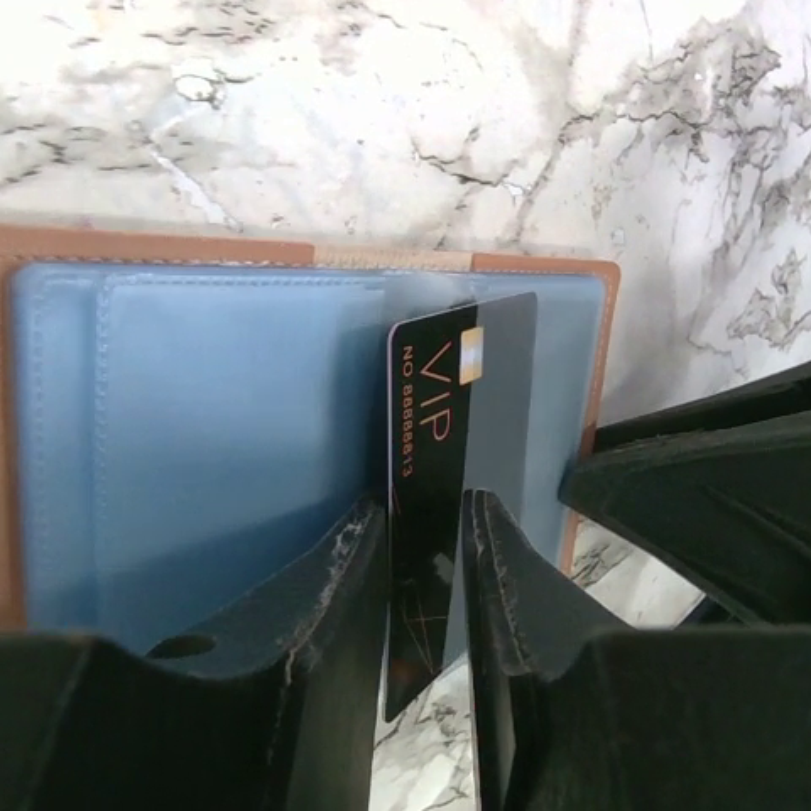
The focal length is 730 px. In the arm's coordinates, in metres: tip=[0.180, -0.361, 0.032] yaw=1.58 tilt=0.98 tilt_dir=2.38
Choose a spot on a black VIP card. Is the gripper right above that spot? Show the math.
Black VIP card: pixel (462, 350)
Where the gripper would land: (431, 506)
Error right in the image: about 0.006 m
Error up in the image: about 0.032 m
Image right, in the arm's axes = (cos(yaw), sin(yaw)) = (cos(1.58), sin(1.58)) = (-0.009, 1.000)
Image up, in the arm's axes = (-sin(yaw), cos(yaw)) = (-1.000, -0.009)
Move = error right * image right + error up * image up = 0.006 * (-0.009, 1.000) + 0.032 * (-1.000, -0.009) = (-0.032, 0.006) m
New position = tip + move = (0.180, -0.361) + (-0.032, 0.006) = (0.148, -0.355) m
Length of the move = sqrt((-0.032)^2 + 0.006^2) = 0.033 m
Lined up (within 0.02 m)? 0.033 >= 0.02, so no
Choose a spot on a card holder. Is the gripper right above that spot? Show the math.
Card holder: pixel (198, 372)
Where the gripper would land: (431, 506)
Error right in the image: about -0.045 m
Error up in the image: about 0.032 m
Image right, in the arm's axes = (cos(yaw), sin(yaw)) = (cos(1.58), sin(1.58)) = (-0.009, 1.000)
Image up, in the arm's axes = (-sin(yaw), cos(yaw)) = (-1.000, -0.009)
Move = error right * image right + error up * image up = -0.045 * (-0.009, 1.000) + 0.032 * (-1.000, -0.009) = (-0.032, -0.045) m
New position = tip + move = (0.180, -0.361) + (-0.032, -0.045) = (0.148, -0.406) m
Length of the move = sqrt((-0.032)^2 + (-0.045)^2) = 0.055 m
Lined up (within 0.02 m)? 0.055 >= 0.02, so no
